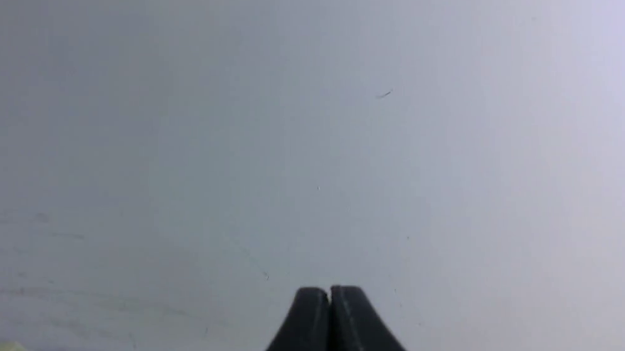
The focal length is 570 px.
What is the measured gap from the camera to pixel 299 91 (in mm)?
524

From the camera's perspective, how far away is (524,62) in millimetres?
505

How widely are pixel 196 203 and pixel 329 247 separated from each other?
0.444 feet

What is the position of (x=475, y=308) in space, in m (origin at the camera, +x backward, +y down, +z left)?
(-0.545, 0.128, -0.156)

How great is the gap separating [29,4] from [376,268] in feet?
1.328

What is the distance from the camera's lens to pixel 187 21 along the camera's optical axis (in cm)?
52.0

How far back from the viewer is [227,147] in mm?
539

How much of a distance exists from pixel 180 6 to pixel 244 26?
0.060 meters

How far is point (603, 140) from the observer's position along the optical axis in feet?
1.683

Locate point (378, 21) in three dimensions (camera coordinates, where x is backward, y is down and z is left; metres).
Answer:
(-0.508, -0.137, -0.059)

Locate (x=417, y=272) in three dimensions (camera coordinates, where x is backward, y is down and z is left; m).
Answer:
(-0.545, 0.093, -0.101)

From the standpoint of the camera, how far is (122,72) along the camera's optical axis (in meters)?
0.533

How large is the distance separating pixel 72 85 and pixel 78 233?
144 millimetres

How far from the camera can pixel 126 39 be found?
52.7cm

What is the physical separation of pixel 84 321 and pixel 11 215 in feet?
0.421

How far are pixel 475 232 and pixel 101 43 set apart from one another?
38.9cm

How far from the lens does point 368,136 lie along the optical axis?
527 mm

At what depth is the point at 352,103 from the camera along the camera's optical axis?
0.523 meters
